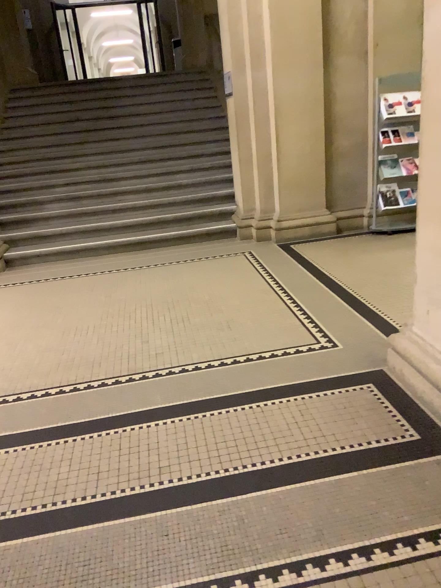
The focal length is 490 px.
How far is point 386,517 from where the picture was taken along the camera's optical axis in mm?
1742

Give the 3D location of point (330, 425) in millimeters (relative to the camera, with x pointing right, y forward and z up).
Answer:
(518, 2270, -640)

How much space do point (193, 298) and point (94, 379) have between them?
1.32 meters

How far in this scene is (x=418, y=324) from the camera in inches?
96.1

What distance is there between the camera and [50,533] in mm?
1829

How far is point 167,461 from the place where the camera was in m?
2.14

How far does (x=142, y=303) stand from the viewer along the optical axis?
4.06m

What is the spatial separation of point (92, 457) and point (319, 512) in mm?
1042

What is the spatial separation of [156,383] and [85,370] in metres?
0.53

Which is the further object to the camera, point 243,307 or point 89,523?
point 243,307

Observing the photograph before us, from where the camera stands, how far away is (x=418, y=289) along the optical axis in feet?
7.83

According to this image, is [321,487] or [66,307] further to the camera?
[66,307]

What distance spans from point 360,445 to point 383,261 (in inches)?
107

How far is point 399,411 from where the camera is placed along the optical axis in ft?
7.55

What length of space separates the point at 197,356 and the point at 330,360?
0.82 metres

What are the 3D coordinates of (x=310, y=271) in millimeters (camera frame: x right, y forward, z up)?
(823, 4426, 150)

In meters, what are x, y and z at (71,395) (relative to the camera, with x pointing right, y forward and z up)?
(-0.84, 2.77, -0.61)

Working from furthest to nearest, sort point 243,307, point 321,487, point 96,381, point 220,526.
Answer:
point 243,307 > point 96,381 > point 321,487 > point 220,526

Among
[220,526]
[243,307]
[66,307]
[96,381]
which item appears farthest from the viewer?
[66,307]

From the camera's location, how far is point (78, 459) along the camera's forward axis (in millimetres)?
2215

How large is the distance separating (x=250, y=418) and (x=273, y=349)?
2.39 ft

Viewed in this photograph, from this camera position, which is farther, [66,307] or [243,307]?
[66,307]

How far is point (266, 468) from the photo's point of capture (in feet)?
6.68
